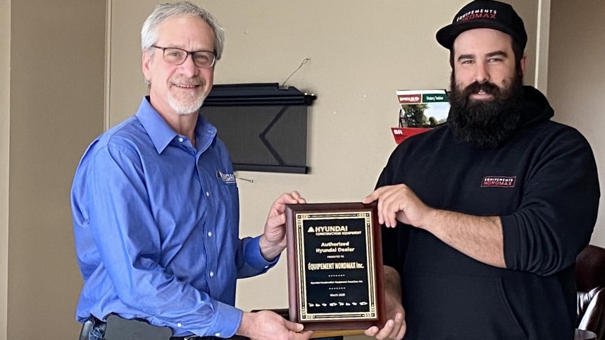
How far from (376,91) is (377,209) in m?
1.66

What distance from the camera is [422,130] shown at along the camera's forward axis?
124 inches

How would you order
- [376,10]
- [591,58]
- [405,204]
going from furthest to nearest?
[591,58] > [376,10] > [405,204]

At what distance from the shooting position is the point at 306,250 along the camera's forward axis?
1832 millimetres

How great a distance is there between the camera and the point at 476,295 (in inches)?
69.3

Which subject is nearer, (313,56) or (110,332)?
(110,332)

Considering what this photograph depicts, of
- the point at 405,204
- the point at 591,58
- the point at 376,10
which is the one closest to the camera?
the point at 405,204

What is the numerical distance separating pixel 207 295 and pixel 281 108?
78.1 inches

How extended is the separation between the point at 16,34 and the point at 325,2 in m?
1.59

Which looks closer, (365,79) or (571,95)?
(365,79)

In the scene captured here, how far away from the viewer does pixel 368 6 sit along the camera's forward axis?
340 centimetres

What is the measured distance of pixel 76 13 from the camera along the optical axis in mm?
4043

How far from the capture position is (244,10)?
3.82m

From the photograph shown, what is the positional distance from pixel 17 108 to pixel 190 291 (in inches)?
95.1

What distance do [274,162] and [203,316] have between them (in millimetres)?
2030

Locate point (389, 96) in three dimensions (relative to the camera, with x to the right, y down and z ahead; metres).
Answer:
(0.41, -0.34, 3.35)

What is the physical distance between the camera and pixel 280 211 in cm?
203

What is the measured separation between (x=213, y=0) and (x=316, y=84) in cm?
83

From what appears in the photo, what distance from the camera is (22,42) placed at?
372cm

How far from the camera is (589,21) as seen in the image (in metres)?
5.53

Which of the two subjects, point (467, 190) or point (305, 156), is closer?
point (467, 190)

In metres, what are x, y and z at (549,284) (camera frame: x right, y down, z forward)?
(0.60, 0.28, 1.75)

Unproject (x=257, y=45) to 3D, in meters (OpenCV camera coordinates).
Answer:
(-0.24, -0.65, 3.77)
